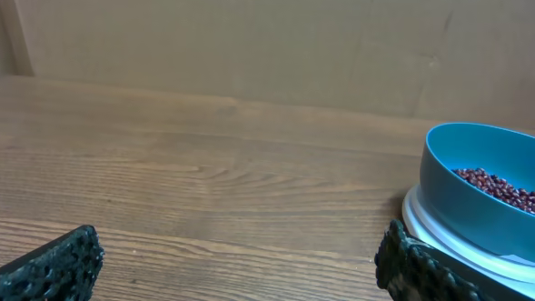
To face the white scale seen at (510, 269) head-on, the arm should shift in its camera frame down.
In the pointing direction, the distance still to close between the jaws and the blue bowl seen at (465, 145) is 0.240 m.
For the fingers to line up with the blue bowl seen at (465, 145), the hand should shift 0.264 m right.
